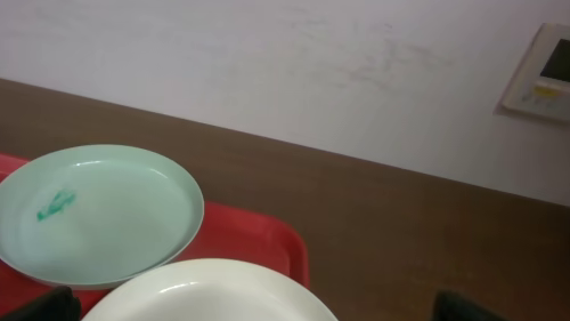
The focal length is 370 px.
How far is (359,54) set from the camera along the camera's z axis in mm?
576

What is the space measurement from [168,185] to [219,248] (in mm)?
95

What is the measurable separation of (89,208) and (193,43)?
32.0 cm

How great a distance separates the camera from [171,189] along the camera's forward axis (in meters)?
0.393

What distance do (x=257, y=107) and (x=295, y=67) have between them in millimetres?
89

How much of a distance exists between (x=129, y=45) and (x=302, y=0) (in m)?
0.274

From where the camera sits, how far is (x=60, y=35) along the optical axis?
55.8 centimetres

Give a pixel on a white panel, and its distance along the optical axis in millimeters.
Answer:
(563, 72), 579 millimeters

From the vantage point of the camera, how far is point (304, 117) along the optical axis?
62.1cm

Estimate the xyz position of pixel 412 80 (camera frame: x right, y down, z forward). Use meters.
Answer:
(0.195, -0.123, 0.595)

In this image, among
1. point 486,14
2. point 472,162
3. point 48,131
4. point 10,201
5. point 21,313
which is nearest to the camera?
point 21,313

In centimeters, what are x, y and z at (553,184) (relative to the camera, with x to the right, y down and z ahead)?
(46.3, 4.2, 67.9)

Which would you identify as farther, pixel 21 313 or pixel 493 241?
pixel 493 241

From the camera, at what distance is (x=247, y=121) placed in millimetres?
623

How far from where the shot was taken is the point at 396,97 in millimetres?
607

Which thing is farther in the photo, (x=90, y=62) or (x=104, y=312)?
(x=90, y=62)

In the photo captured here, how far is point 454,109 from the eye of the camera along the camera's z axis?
2.023 ft

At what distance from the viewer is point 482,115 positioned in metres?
0.622
